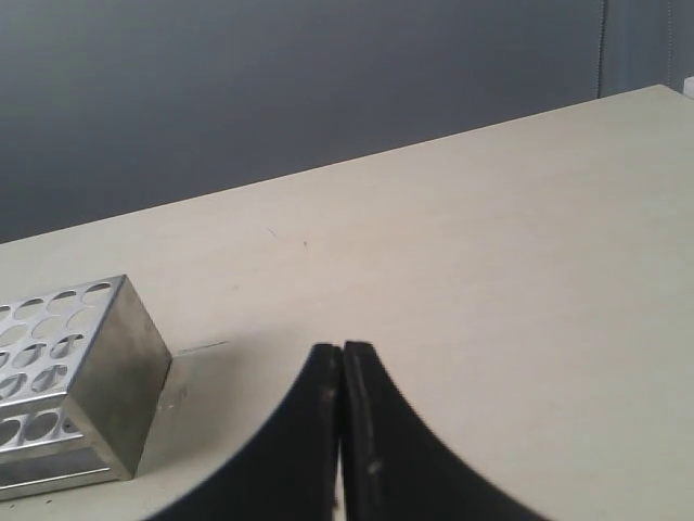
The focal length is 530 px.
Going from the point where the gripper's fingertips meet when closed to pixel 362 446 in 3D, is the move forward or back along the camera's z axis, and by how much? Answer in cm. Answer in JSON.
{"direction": "back", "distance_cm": 4.1}

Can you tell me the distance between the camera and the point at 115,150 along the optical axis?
954mm

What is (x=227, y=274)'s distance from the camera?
521 mm

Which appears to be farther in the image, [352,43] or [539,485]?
[352,43]

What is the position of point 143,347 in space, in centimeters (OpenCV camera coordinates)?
(-14.9, 8.1, 39.6)

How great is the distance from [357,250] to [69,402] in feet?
0.88

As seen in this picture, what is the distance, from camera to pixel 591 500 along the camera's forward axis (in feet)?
0.87

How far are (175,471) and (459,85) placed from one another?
708mm

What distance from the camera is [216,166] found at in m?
0.96

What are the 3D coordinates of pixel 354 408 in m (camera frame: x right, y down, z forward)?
(0.001, 0.029, 0.091)

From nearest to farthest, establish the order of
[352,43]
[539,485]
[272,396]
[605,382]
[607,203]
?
[539,485], [605,382], [272,396], [607,203], [352,43]

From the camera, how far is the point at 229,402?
381mm

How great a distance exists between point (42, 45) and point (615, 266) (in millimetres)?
877

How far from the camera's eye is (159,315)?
49.2cm

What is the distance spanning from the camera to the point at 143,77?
2.862 ft

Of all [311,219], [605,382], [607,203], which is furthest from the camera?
[311,219]

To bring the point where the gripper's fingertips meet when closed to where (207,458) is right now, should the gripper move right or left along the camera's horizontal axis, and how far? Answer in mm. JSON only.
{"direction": "left", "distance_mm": 88}

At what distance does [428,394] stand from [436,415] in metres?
0.02

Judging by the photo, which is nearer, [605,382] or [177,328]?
[605,382]

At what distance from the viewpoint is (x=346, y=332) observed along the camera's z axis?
16.13 inches

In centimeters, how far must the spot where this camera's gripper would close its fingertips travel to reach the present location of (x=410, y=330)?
28.1

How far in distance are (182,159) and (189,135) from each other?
0.168 feet

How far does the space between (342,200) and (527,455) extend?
349mm

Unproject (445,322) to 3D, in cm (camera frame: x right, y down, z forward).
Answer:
(7.3, 6.2, 39.3)

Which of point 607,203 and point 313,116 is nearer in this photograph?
point 607,203

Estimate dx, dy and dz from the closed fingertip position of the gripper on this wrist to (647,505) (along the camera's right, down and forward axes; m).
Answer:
(0.145, 0.096, 0.137)

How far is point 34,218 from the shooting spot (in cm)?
105.2
